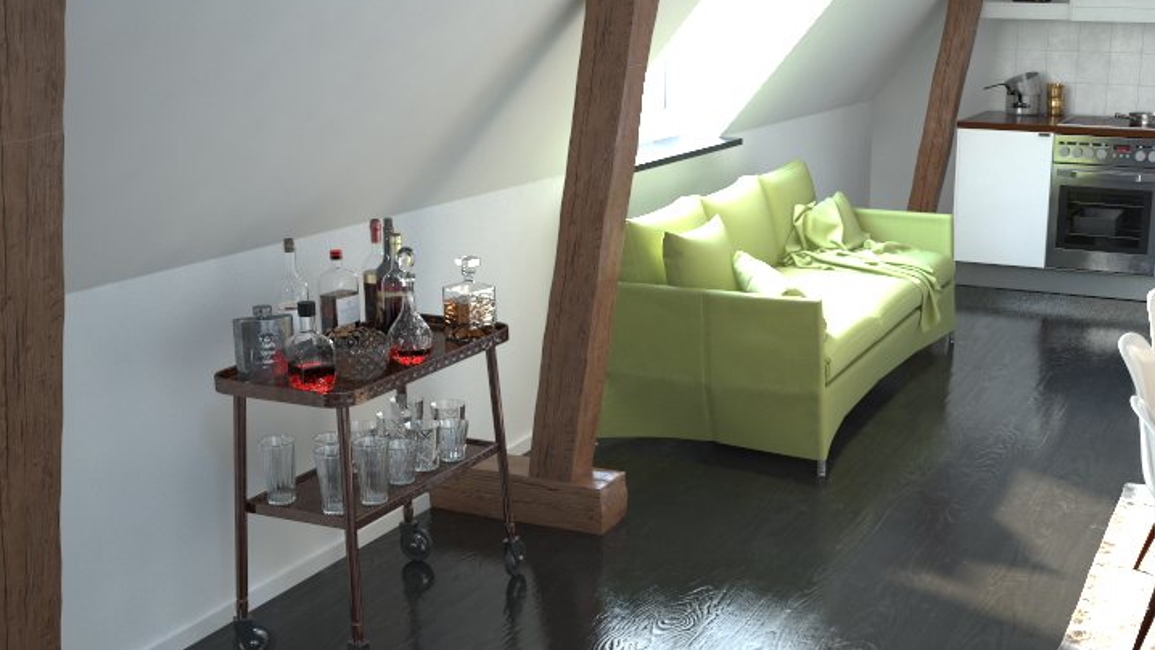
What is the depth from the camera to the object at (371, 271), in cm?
378.6
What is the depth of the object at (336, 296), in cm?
361.7
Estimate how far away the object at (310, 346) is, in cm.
326.6
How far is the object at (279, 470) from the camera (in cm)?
343.7
